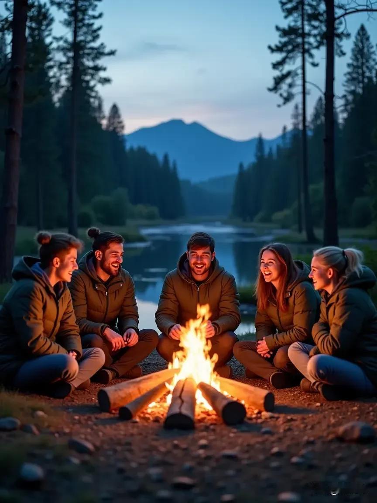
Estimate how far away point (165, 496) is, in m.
3.576
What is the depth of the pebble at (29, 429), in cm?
457.8
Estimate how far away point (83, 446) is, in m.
4.223
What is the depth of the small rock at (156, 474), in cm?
388.3
